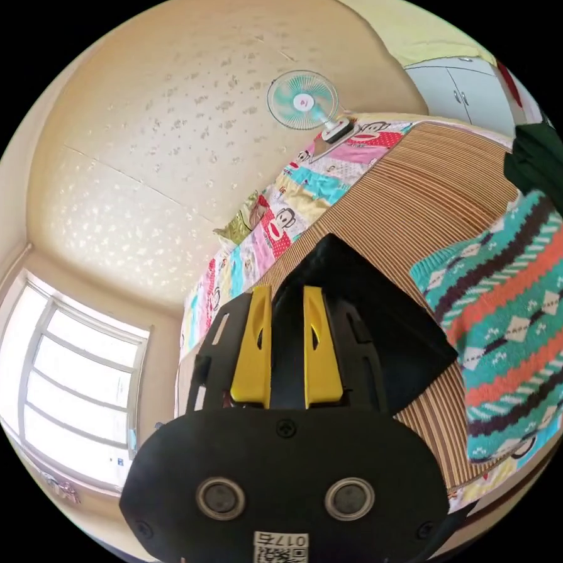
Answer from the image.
Give me the range from the camera to point column 168, row 180. Use feet. approx. 3.9 feet
Find the depth of point column 211, row 195. Use feet. approx. 4.6 feet
Estimate how far from the lens point column 407, row 183 is. Use feet. approx. 1.4 feet
How far is point column 253, row 183 from me, looking through this camera? Use feet. approx. 4.6 feet
Is point column 423, row 198 at less than 0.5 feet from the camera? no
the depth at point column 229, row 269? Use feet. approx. 4.3 feet
Please estimate how far point column 211, row 195 lies from point column 229, row 269. Use feet. approx. 2.3 feet
Estimate the distance between the camera and point column 199, row 287. Use feet. approx. 5.8 feet
